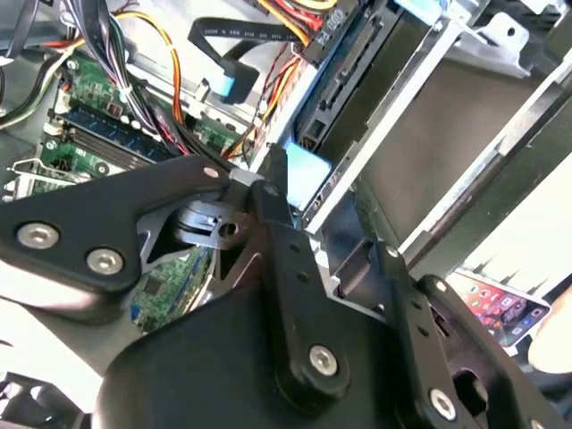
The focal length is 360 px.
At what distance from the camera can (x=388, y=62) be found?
14.3cm

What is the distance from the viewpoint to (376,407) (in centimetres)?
6.8

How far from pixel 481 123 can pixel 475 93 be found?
0.027m

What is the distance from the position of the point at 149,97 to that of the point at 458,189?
189 millimetres

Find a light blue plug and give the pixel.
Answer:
[227, 86]

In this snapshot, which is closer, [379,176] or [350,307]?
[350,307]

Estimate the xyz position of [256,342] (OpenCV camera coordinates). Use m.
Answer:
(-0.005, 0.025, 0.067)

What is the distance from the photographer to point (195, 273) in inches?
13.24

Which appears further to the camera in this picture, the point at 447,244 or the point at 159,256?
the point at 447,244

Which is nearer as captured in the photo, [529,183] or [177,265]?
[529,183]

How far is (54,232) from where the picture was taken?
0.214 feet

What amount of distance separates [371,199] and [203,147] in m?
0.129

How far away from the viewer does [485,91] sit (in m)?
0.191

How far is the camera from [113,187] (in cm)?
8.3

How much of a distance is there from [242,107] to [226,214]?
21.0 centimetres

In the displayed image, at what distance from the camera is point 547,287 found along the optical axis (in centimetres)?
40.4

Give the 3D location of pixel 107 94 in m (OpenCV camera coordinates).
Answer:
(-0.139, -0.093, 0.276)

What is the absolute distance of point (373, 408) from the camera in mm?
67
